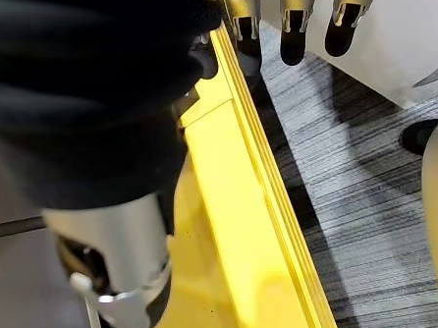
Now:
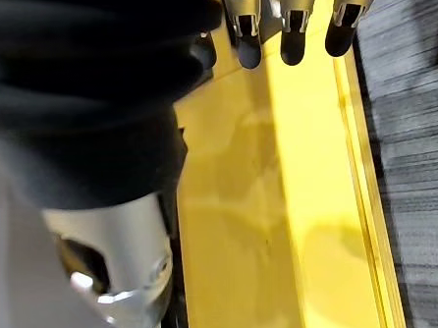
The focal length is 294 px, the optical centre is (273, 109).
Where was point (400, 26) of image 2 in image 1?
[301, 81]
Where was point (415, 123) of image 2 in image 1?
[331, 162]
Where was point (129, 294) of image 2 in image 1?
on the gripper
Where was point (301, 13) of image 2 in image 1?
on the gripper
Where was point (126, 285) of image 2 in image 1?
on the gripper
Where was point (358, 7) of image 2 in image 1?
on the gripper
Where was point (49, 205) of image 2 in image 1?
on the gripper
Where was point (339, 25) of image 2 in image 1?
on the gripper
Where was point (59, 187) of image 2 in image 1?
on the gripper
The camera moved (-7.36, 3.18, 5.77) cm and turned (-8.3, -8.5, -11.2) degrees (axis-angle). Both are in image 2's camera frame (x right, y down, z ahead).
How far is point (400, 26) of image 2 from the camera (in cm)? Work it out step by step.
Match in image 1: (301, 81)
Lens distortion: small
With the camera's turn undone = (301, 81) rotated by (8.3, 8.5, 11.2) degrees = (357, 47)
Disparity in x = 357 - 400 = -43 px
Pixels from centre = 357 - 273 = 84 px
Depth = (focal length × move right - pixels from centre × move ahead) / disparity = (294 × (-7.36) - 84 × 5.77) / (-43) = (-2163.84 - 484.68) / (-43) = -2648.52 / (-43) = 61.6 cm
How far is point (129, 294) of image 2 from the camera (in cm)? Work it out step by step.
Match in image 1: it moves with the camera, so can't triangulate
Depth by eye ≈ 7.3 cm
